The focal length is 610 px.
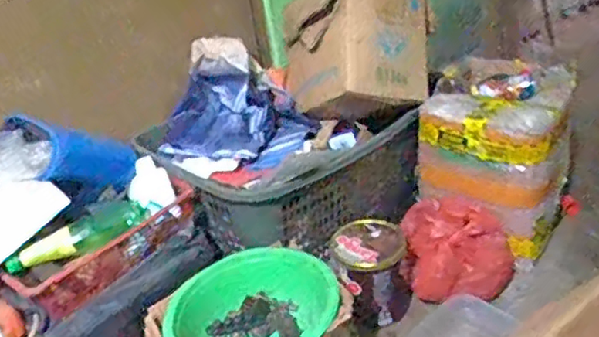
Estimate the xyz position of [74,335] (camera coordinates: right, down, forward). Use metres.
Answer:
(-0.366, 0.273, 1.024)

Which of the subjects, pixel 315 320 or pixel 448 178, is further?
pixel 448 178

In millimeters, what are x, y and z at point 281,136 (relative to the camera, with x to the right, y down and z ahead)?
(-37, -66, 1260)

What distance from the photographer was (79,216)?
3.451ft

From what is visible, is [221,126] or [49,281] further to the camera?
[221,126]

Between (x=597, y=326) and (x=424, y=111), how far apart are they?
0.51m

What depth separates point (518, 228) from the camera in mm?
1208

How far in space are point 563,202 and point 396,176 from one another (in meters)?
0.34

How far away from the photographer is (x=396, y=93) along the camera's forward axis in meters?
1.21

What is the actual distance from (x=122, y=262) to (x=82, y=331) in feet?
0.42

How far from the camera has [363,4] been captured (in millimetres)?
1189

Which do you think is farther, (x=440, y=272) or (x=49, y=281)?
(x=440, y=272)

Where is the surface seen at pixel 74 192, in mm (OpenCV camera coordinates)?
(-379, 39, 1054)

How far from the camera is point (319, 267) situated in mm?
1092

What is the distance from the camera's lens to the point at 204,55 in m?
1.35

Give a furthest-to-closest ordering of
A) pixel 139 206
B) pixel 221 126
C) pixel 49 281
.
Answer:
pixel 221 126 > pixel 139 206 > pixel 49 281

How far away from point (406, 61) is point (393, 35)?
0.188 feet

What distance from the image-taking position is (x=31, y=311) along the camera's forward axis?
1000 millimetres

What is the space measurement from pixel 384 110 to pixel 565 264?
1.628ft

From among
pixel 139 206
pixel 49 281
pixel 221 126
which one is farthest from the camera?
pixel 221 126

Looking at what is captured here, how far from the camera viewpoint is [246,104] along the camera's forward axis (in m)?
1.33

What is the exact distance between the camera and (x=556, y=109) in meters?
1.24

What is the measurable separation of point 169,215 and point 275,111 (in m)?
0.32
